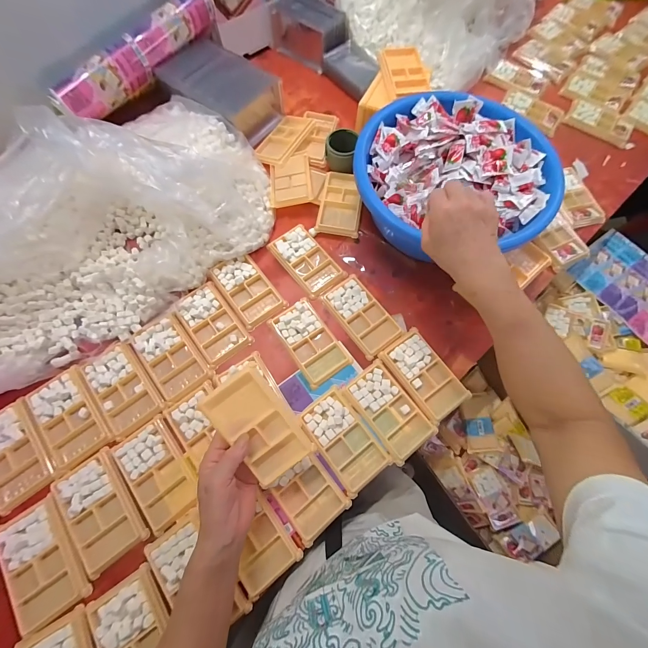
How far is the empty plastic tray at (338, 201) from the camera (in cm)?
57.3
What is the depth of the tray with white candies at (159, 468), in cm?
42.6
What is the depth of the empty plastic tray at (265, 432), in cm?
36.7
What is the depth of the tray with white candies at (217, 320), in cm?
50.2
